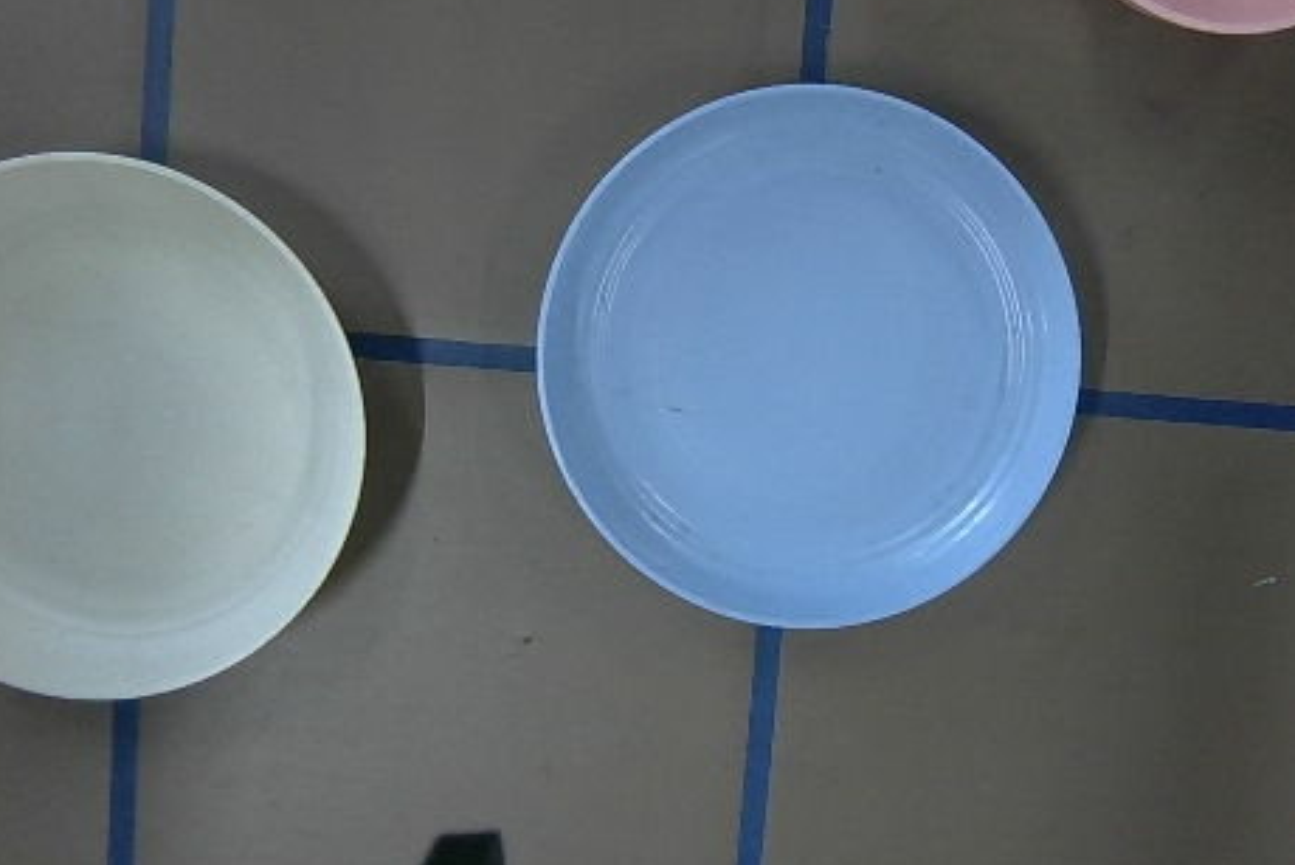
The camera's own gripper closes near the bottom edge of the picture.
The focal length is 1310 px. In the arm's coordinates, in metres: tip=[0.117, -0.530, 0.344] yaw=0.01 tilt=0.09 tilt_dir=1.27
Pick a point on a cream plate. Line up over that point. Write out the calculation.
Cream plate: pixel (108, 426)
Where the gripper would land: (810, 510)
Error right in the picture ≈ -0.266 m
Error up in the picture ≈ 0.040 m
Picture right, in the arm's axes = (cos(yaw), sin(yaw)) = (cos(0.01), sin(0.01)) = (1.000, 0.010)
Picture up, in the arm's axes = (-sin(yaw), cos(yaw)) = (-0.010, 1.000)
Move = error right · picture right + error up · picture up = -0.266 · (1.000, 0.010) + 0.040 · (-0.010, 1.000) = (-0.266, 0.037) m
New position = tip + move = (0.117, -0.530) + (-0.266, 0.037) = (-0.149, -0.493) m
Length of the move = √((-0.266)² + 0.037²) = 0.269 m
Lined up before moving (within 0.02 m)? 0.269 ≥ 0.02, so no
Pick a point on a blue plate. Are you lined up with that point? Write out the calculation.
Blue plate: pixel (812, 350)
Where the gripper would land: (810, 510)
Error right in the picture ≈ 0.003 m
Error up in the picture ≈ 0.062 m
Picture right, in the arm's axes = (cos(yaw), sin(yaw)) = (cos(0.01), sin(0.01)) = (1.000, 0.010)
Picture up, in the arm's axes = (-sin(yaw), cos(yaw)) = (-0.010, 1.000)
Move = error right · picture right + error up · picture up = 0.003 · (1.000, 0.010) + 0.062 · (-0.010, 1.000) = (0.002, 0.062) m
New position = tip + move = (0.117, -0.530) + (0.002, 0.062) = (0.119, -0.468) m
Length of the move = √(0.002² + 0.062²) = 0.062 m
Lined up (within 0.02 m)? 0.062 ≥ 0.02, so no
